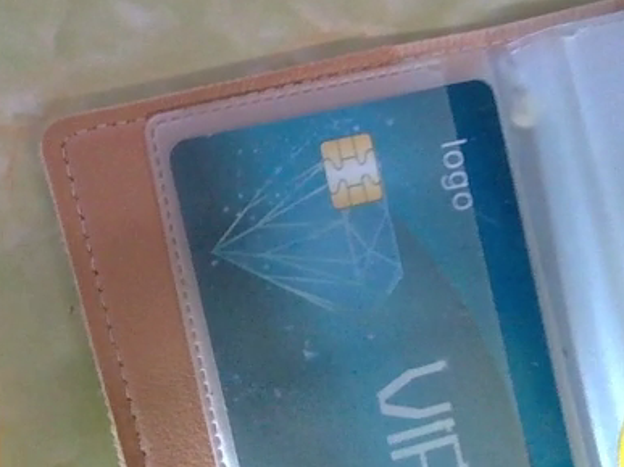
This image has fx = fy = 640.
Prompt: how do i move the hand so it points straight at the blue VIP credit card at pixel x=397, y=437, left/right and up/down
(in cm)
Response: Right 1.5 cm and down 1.3 cm

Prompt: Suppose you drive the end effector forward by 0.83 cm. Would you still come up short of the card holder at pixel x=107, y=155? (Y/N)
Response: Y

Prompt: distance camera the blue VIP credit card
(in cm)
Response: 10.2 cm

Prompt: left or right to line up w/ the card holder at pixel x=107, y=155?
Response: Left

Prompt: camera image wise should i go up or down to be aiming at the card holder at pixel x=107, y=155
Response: Up

